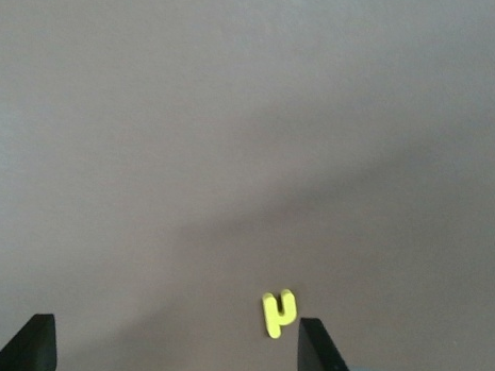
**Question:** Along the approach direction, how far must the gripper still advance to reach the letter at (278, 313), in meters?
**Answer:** 0.149 m

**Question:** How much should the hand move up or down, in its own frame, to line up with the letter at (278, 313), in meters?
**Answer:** 0.052 m down

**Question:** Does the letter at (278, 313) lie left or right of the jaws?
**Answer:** Right

